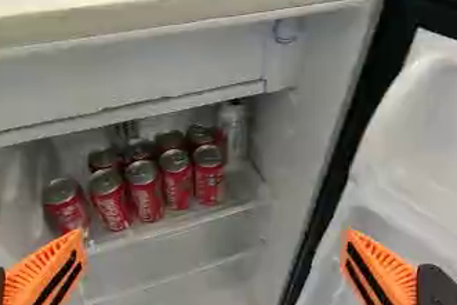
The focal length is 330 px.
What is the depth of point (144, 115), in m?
0.413
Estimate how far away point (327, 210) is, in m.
0.472
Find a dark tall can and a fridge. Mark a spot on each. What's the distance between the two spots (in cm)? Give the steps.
Dark tall can: pixel (176, 166), depth ≈ 53.9 cm
Fridge: pixel (449, 122), depth ≈ 28.0 cm
Gap in the image plane ≈ 26.2 cm
Depth gap = 53.9 - 28.0 = 25.9 cm
Total distance = √(gap in the image plane² + depth gap²) = √(26.2² + 25.9²) = 36.8 cm
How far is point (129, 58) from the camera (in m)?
0.345
